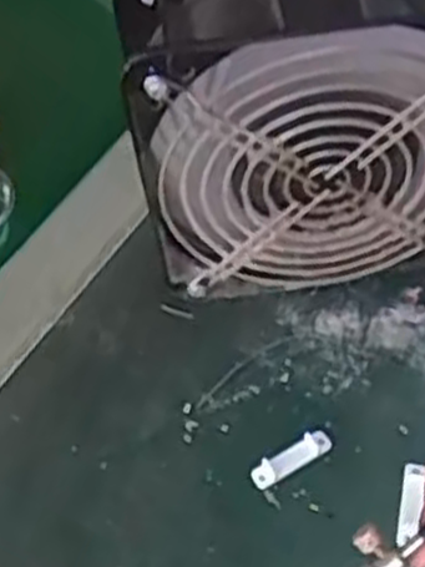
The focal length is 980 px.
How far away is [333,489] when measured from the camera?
40.7 cm

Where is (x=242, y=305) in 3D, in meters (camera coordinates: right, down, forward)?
(0.014, 0.011, 0.469)

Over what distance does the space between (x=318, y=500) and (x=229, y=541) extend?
1.63 inches

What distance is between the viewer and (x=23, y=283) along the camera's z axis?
0.470 m

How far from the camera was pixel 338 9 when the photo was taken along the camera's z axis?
0.370 meters

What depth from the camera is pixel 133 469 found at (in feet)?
1.385

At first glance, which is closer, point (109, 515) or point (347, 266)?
point (109, 515)

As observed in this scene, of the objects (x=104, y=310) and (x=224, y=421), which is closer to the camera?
(x=224, y=421)

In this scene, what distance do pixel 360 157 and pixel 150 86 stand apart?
0.303ft

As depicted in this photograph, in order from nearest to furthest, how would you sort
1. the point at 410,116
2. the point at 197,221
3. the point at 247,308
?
the point at 410,116 → the point at 197,221 → the point at 247,308

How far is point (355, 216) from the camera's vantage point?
425 millimetres

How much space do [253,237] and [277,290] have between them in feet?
0.142

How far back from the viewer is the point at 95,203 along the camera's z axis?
1.601 feet

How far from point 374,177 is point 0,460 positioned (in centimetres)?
20.1

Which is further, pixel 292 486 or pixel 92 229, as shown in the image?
pixel 92 229

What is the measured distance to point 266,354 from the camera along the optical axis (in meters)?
0.451

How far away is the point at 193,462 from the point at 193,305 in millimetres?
82

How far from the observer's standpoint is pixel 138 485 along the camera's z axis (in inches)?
16.44

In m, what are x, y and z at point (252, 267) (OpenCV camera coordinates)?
(0.018, -0.007, 0.447)

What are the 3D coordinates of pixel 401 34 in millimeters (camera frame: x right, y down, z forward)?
(67, -87, 353)

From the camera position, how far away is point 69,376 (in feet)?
1.480

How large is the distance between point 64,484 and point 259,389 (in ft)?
0.315

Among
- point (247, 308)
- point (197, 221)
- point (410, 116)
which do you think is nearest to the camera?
point (410, 116)
